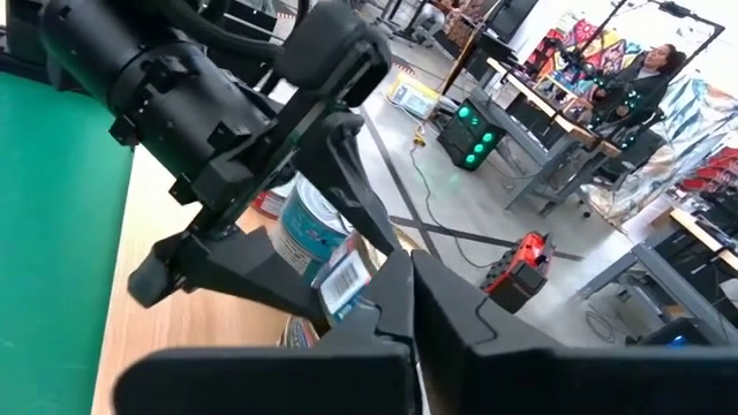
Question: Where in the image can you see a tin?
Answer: 308,235

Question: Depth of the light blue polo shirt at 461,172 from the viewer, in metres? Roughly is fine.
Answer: no light blue polo shirt in view

